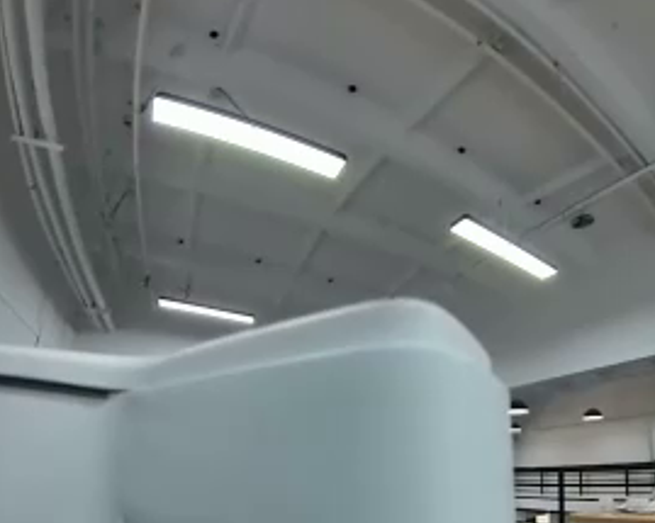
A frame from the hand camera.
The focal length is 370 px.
As far as I can tell, the spot at [585, 91] is 197 centimeters from the camera.
As far as I can tell, the spot at [183, 190] is 390 centimeters from the camera.
As far as I can tell, the spot at [147, 159] is 353 centimeters from the camera.
As far as I can tell, the spot at [580, 173] is 262 centimeters from the camera.
As far as I can tell, the spot at [590, 259] is 346 centimeters from the camera.
As far as I can tell, the spot at [181, 183] is 378 centimeters from the camera.
